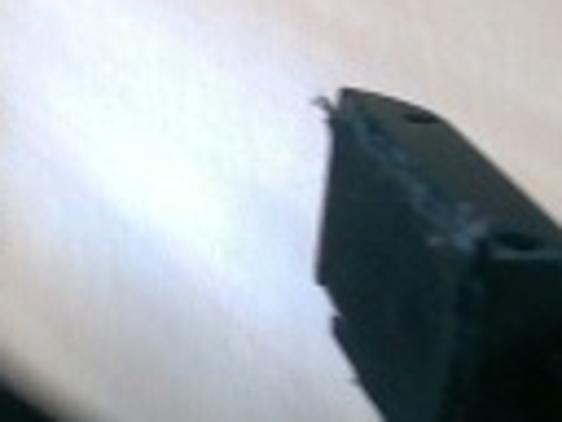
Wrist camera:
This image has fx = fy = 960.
How far away from the viewer does the point at <278, 217> sit (inches)? Answer in JSON. Answer: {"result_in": 7.4}
How far away from the viewer does the point at <353, 265> sit (inches)? Answer in JSON. Answer: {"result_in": 3.9}
How far away from the viewer does the point at <270, 173> sit (inches)? Answer in JSON. Answer: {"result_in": 7.6}
How far away from the viewer does the point at <463, 173> sit (inches)? Answer in JSON. Answer: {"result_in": 3.5}
How far away from the viewer does the point at <120, 72> sit (inches)? Answer in JSON. Answer: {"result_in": 7.9}
